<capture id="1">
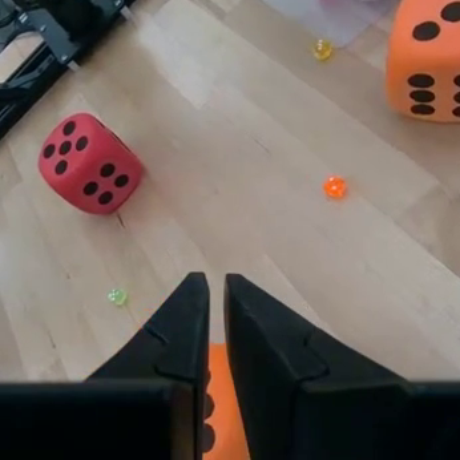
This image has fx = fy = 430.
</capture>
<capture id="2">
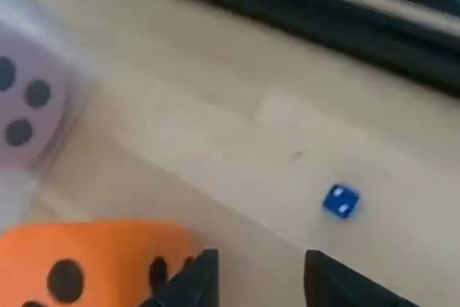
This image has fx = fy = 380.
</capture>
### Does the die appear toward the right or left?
Right.

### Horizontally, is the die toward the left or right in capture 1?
Left.

